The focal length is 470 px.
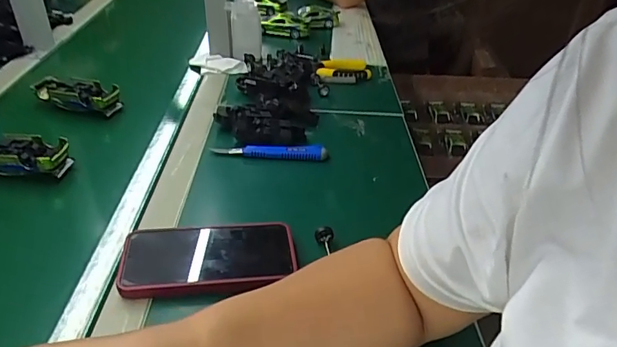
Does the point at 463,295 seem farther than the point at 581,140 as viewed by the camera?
Yes

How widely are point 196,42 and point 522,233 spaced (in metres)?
0.82

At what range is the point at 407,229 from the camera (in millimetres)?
354

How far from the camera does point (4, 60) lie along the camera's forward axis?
80.0cm

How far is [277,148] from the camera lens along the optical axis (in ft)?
2.08

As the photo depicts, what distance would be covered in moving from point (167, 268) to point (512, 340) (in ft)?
1.01

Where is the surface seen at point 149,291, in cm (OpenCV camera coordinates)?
(-14.3, 10.6, 42.5)

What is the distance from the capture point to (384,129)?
2.338 ft

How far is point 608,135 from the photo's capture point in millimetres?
208

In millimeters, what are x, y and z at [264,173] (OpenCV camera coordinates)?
(-55, 0, 601)

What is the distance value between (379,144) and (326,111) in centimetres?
11.2

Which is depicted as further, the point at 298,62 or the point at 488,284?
the point at 298,62

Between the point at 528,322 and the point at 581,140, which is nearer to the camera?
the point at 581,140

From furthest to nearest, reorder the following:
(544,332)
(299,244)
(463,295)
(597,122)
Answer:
1. (299,244)
2. (463,295)
3. (544,332)
4. (597,122)

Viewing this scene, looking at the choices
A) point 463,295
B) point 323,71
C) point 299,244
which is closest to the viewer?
point 463,295

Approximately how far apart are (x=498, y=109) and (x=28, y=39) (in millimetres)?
1053

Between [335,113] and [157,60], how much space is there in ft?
1.68

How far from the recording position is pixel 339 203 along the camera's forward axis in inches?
23.21

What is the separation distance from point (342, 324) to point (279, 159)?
34.3 centimetres

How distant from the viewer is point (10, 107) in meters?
0.68

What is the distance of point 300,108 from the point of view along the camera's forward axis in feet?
2.40

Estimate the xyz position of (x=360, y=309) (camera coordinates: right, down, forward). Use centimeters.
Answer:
(3.5, 9.2, 31.9)

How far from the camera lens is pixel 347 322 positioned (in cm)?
31.1
